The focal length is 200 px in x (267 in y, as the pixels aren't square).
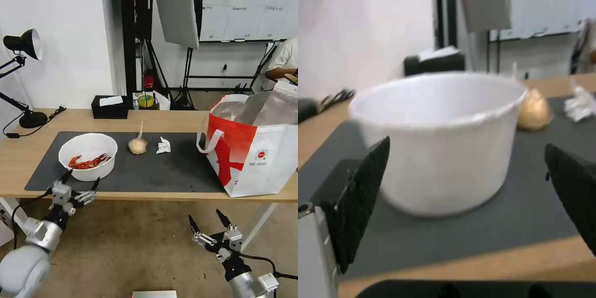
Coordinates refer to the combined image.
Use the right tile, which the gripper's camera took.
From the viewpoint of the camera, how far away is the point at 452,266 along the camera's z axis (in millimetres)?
199

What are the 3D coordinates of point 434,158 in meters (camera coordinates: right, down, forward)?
(-0.012, 0.007, 0.202)

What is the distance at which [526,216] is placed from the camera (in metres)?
0.239

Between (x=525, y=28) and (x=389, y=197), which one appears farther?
(x=525, y=28)

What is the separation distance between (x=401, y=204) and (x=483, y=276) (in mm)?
112

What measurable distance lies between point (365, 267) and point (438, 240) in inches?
3.03

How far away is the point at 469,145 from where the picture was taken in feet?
0.675

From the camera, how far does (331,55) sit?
72.7 centimetres

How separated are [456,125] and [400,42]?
64.8cm

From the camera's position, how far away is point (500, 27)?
1.749 m

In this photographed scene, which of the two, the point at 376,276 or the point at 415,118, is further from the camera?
the point at 415,118

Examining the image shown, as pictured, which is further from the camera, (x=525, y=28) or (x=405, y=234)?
(x=525, y=28)

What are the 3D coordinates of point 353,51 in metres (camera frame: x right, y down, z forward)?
(-0.333, -0.263, 0.732)

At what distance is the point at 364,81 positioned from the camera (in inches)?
30.04

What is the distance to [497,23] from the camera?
5.707 ft

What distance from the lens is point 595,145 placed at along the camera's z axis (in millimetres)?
347

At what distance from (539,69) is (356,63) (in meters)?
3.120
